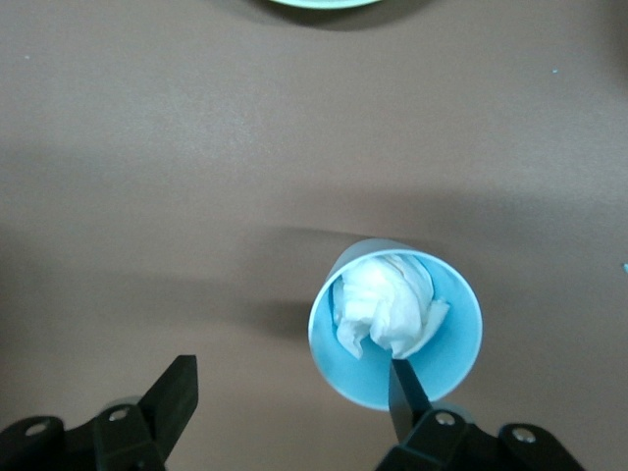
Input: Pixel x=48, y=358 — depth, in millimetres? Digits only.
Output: 269
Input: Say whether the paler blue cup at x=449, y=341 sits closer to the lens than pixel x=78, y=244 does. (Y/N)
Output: Y
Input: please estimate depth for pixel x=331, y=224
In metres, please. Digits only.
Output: 0.243
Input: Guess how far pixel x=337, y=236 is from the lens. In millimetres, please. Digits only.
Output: 244
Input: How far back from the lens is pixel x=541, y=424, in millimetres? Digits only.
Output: 263
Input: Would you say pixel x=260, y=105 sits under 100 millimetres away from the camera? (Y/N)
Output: N
